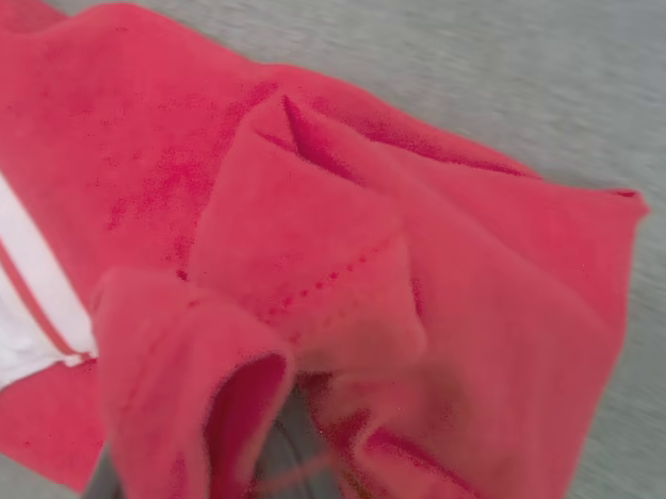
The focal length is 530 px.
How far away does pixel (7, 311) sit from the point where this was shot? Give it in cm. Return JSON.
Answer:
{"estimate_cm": 13.7}
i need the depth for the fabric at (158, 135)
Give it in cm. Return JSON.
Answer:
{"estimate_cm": 14.6}
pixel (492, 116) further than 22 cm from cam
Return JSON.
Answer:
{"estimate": false}
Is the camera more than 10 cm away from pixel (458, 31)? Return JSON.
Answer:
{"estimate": true}
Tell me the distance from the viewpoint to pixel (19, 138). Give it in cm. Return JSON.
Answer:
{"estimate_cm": 13.7}
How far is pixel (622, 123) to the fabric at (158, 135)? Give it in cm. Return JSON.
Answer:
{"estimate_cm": 12.8}
